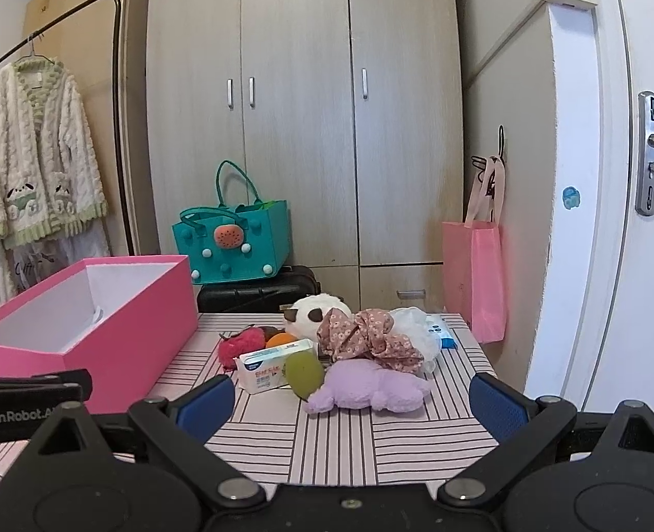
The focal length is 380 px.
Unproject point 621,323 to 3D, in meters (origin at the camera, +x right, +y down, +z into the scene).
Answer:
(0.561, 0.101, 0.568)

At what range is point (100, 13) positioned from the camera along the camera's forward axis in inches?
45.03

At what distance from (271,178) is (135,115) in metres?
0.644

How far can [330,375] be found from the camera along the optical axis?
14.51 inches

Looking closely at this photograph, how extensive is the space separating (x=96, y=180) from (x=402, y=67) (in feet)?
3.780

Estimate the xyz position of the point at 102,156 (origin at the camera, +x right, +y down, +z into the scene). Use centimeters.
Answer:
(-90.3, -45.2, 130.7)

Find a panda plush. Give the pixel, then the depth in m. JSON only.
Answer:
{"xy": [314, 320], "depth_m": 0.430}

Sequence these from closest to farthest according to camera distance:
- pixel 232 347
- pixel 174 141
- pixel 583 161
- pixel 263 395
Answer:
pixel 263 395 < pixel 232 347 < pixel 583 161 < pixel 174 141

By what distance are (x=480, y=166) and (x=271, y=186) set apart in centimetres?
65.8

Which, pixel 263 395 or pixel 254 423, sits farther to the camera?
pixel 263 395

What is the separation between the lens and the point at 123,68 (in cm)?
121.5

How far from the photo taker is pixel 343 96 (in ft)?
3.721

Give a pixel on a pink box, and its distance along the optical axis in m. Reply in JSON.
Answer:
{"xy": [113, 343], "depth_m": 0.332}

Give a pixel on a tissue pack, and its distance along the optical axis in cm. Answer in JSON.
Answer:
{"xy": [273, 361], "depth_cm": 38.8}

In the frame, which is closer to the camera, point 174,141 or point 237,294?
point 237,294

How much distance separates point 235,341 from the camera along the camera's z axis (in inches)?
17.19

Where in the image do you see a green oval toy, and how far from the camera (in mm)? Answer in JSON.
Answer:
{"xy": [305, 372], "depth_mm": 379}

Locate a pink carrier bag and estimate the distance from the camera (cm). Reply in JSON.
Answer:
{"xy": [473, 281], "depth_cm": 80.0}

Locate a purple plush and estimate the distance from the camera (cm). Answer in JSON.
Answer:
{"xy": [370, 387], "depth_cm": 34.6}

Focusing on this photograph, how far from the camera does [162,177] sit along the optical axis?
1227mm

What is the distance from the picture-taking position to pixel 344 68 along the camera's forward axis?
1.106 meters

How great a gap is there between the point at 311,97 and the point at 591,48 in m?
0.855

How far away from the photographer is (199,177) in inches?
48.19
